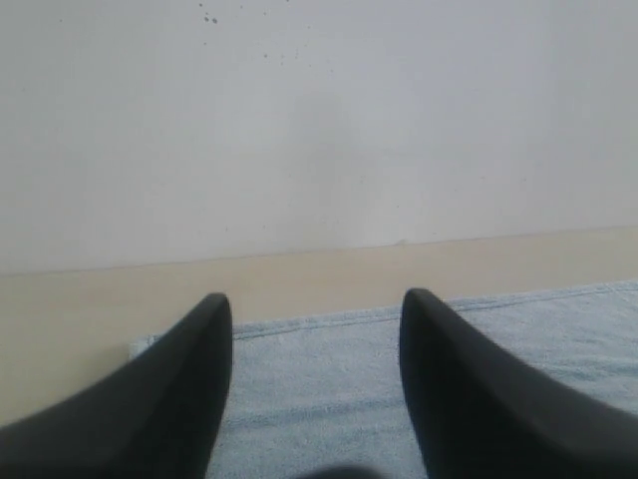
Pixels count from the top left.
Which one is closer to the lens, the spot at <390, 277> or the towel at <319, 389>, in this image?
The towel at <319, 389> is closer to the camera.
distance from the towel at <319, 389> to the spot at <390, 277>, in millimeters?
Around 247 millimetres, point to point.
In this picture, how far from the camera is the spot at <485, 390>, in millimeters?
Estimated at 72 millimetres.
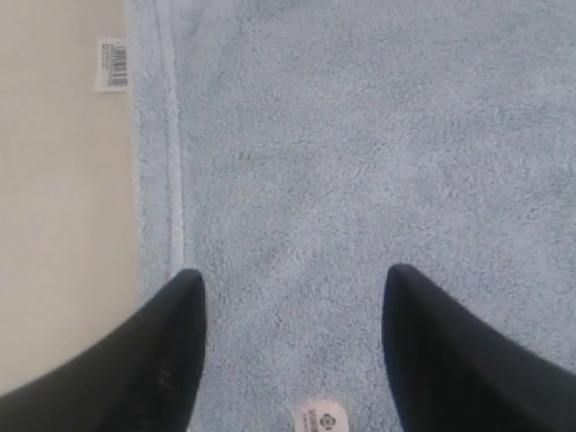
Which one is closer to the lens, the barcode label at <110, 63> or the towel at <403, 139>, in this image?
The towel is closer to the camera.
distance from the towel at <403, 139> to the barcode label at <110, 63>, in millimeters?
Around 158 millimetres, point to point.
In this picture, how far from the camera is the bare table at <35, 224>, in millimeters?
Estimated at 259 millimetres.
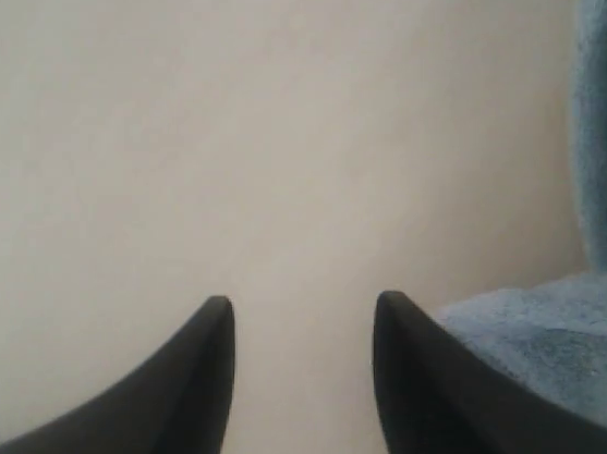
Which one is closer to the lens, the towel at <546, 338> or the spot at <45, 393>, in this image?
The towel at <546, 338> is closer to the camera.
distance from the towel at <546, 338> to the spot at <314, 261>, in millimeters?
Around 111 millimetres, point to point.
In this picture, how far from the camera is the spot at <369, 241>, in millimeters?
Estimated at 246 millimetres.
